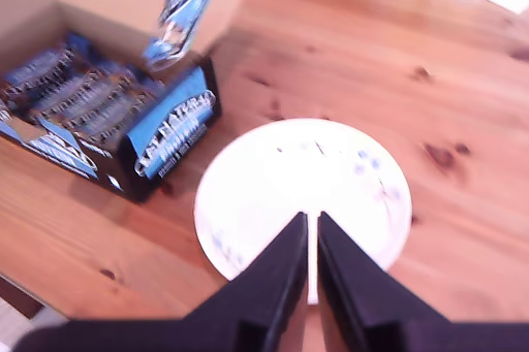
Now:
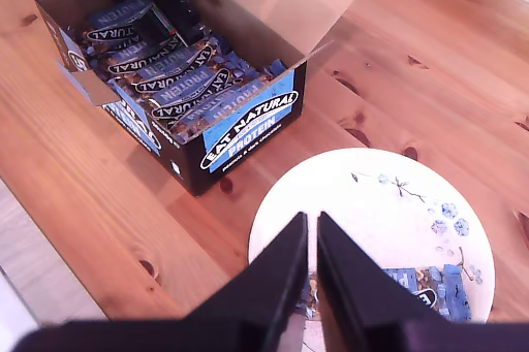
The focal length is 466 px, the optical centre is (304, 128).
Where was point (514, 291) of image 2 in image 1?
[432, 202]
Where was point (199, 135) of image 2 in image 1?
[127, 139]
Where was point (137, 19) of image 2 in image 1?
[50, 68]
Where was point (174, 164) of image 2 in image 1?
[111, 178]
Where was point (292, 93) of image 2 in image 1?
[206, 92]
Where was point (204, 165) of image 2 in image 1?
[139, 170]
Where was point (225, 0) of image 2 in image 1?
[128, 30]
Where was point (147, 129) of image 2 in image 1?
[78, 152]
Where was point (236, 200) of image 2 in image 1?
[178, 198]
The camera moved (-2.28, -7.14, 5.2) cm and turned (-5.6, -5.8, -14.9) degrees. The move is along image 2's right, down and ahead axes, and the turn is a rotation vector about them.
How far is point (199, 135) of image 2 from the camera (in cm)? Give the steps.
Same point in image 1: (127, 139)
Lens distortion: small
With the camera's turn undone = (127, 139) rotated by (5.6, 5.8, 14.9) degrees = (186, 55)
Parallax in y = 55 − 135 = -80 px
Pixels from centre = 55 − 128 = -73 px
Depth = (focal length × move down − pixels from centre × move ahead) ÷ parallax = (466 × (-7.14) − (-73) × 5.2) ÷ (-80) = (-3327.24 − (-379.6)) ÷ (-80) = -2947.64 ÷ (-80) = 36.8 cm
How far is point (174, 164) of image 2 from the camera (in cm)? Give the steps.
Same point in image 1: (111, 178)
Lens distortion: small
With the camera's turn undone = (111, 178) rotated by (5.6, 5.8, 14.9) degrees = (164, 88)
Parallax in y = 88 − 164 = -76 px
Pixels from centre = 88 − 128 = -40 px
Depth = (focal length × move down − pixels from centre × move ahead) ÷ parallax = (466 × (-7.14) − (-40) × 5.2) ÷ (-76) = (-3327.24 − (-208)) ÷ (-76) = -3119.24 ÷ (-76) = 41.0 cm
